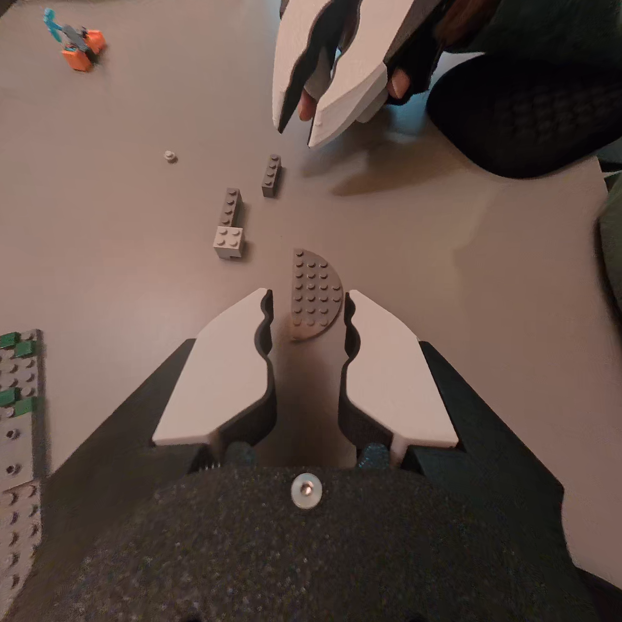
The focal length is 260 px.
- The dark grey half-round plate at (x=311, y=279) closer than 4 in to the lens?
- Nope.
- i need the depth for the surface at (x=621, y=159)
- 10.1 in.
- What's the z-distance of the surface at (x=564, y=95) from the camera?
- 8.5 in.
